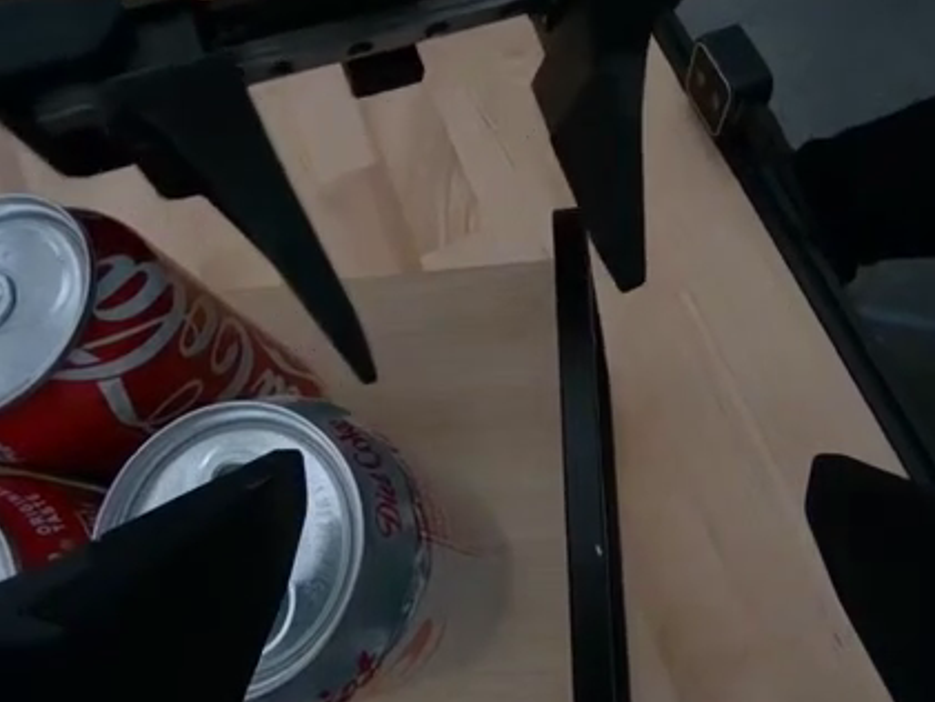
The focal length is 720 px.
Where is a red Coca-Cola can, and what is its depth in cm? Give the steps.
Pixel: (52, 338)
Opposite edges: (6, 463), (163, 259)
Apparent size = sqrt((163 - 6)**2 + (463 - 259)**2) = 257 px
Real size ~ 5.6 cm
Distance from the camera = focal length * real size / apparent size = 720 * 5.6 / 257 = 15.7 cm
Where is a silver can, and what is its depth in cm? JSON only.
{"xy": [343, 627], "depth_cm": 12.1}
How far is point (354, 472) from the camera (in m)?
0.13
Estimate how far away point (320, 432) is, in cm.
13.2
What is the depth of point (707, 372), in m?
0.40
